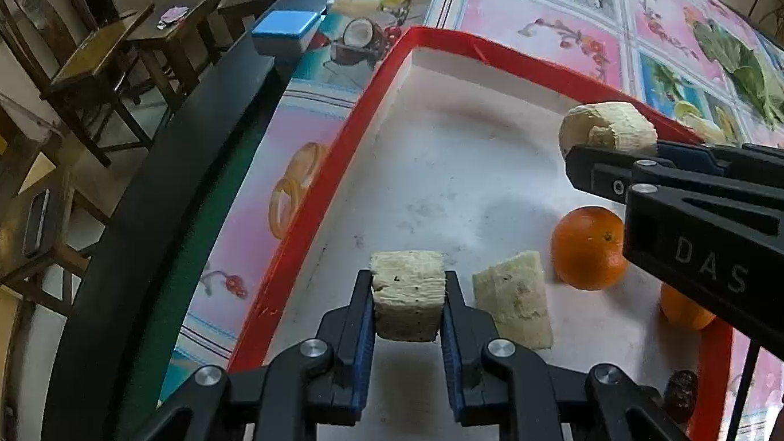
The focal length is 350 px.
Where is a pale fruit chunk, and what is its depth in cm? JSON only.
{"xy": [409, 281], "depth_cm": 9.9}
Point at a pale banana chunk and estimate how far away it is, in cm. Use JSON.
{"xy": [616, 126], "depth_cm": 11.9}
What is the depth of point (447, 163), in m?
0.167
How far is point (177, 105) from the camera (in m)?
1.054
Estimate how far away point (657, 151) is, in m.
0.119
